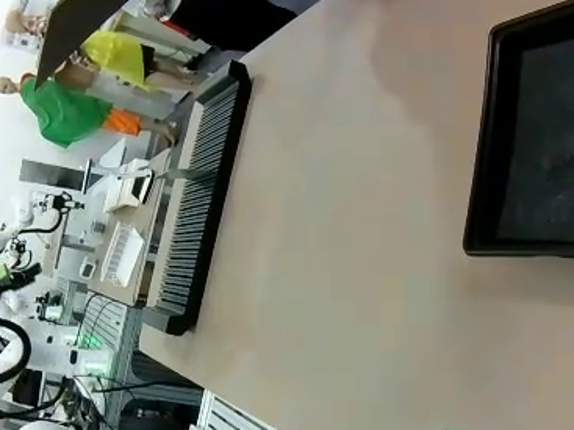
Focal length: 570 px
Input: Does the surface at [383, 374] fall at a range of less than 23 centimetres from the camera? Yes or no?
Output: no
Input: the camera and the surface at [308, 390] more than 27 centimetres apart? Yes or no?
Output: yes
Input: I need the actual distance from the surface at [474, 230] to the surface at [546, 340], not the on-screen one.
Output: That's roughly 9.5 centimetres.
